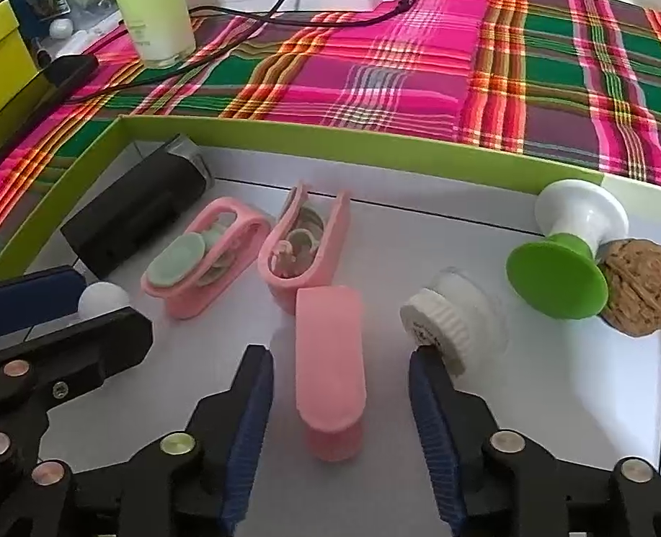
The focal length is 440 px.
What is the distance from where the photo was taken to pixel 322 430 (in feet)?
0.331

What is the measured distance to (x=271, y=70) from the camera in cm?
24.5

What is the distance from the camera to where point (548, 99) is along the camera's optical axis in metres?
0.200

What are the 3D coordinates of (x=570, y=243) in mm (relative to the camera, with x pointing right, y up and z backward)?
(66, 6, -110)

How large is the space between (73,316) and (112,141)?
3.25 inches

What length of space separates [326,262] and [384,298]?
0.91 inches

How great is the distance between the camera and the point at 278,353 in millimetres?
141

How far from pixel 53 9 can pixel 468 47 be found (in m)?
0.499

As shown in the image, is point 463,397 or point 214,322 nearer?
point 463,397

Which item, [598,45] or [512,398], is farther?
[598,45]

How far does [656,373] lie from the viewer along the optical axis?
0.365ft

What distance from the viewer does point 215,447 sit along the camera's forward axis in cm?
7.9

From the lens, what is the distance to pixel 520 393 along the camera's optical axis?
119 mm

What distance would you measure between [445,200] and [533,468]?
0.104 meters

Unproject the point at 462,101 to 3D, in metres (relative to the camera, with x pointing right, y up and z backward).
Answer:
(0.066, 0.083, -0.204)

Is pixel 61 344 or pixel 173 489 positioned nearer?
pixel 173 489

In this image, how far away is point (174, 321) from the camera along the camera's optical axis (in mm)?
153

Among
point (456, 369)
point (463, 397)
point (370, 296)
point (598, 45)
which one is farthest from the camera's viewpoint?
point (598, 45)

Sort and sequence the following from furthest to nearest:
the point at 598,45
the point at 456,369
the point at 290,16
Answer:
1. the point at 290,16
2. the point at 598,45
3. the point at 456,369

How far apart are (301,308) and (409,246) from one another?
52 mm

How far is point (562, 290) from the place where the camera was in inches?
4.65

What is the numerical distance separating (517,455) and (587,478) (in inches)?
0.64

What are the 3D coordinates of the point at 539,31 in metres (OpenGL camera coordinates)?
(0.145, 0.163, -0.251)
